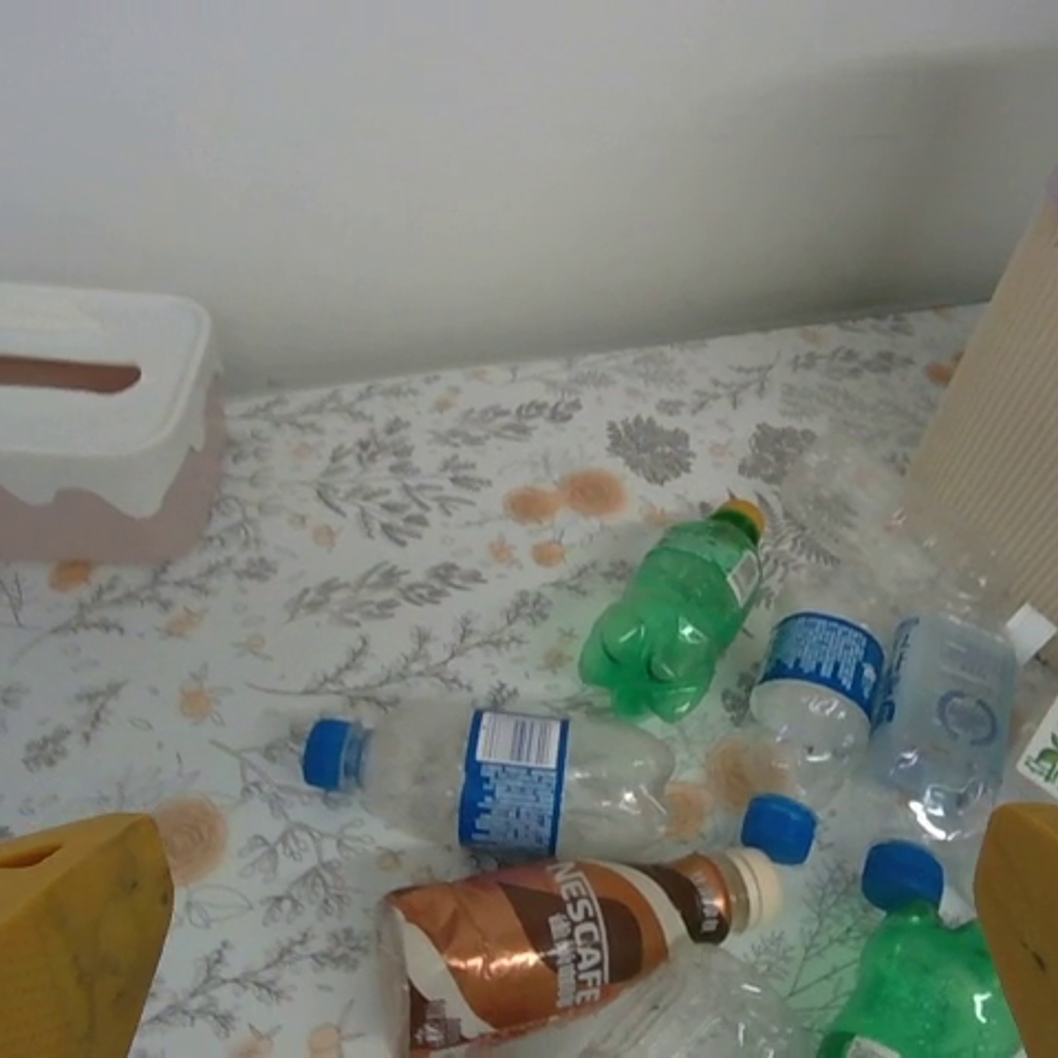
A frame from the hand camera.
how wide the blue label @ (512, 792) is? 4.0 centimeters.
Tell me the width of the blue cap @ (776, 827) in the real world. 2.9 centimeters.
